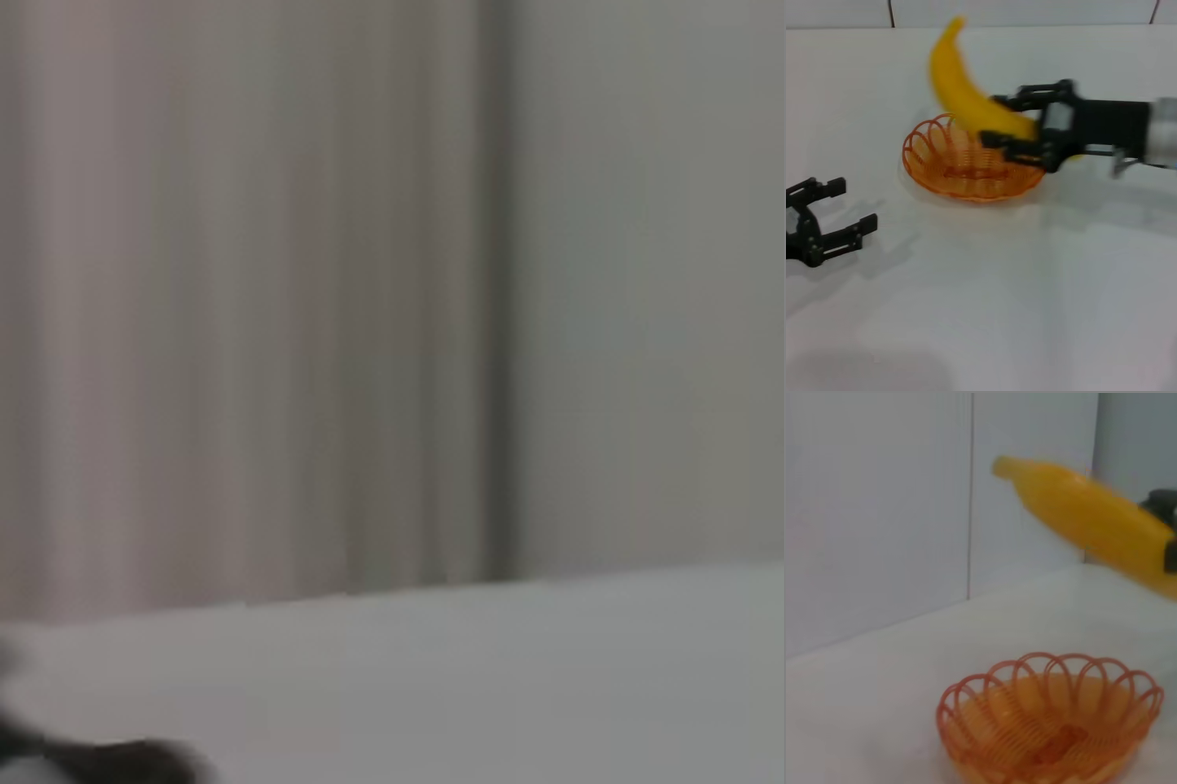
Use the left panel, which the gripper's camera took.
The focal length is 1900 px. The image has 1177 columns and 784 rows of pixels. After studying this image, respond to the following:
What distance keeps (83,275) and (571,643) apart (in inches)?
38.96

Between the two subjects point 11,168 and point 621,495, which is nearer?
point 621,495

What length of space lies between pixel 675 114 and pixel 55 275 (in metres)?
0.58

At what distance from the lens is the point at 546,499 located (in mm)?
1584

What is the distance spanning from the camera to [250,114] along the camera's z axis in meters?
1.59

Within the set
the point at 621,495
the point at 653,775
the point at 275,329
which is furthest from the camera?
the point at 275,329

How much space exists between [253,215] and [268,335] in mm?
106

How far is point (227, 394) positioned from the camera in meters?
1.66

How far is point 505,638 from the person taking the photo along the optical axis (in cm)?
70.3

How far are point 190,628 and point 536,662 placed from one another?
128 millimetres

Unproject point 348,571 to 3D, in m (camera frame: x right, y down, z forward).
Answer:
(-0.039, 0.161, 1.731)

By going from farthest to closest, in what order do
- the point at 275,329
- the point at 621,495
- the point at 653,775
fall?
the point at 275,329 > the point at 621,495 > the point at 653,775

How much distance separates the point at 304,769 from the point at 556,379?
96.8 cm

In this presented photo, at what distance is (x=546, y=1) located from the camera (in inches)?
59.61

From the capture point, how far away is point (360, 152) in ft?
5.30

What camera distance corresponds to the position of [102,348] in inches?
64.38

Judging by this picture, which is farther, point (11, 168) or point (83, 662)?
point (11, 168)

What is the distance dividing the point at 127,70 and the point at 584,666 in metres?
1.00

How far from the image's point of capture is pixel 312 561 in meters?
1.72

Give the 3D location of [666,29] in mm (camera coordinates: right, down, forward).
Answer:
(184, -245, 1268)

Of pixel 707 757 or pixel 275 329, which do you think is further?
pixel 275 329

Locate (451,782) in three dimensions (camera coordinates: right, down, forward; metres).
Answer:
(0.019, 0.119, 0.589)

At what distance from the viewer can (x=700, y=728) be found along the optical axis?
0.63 meters
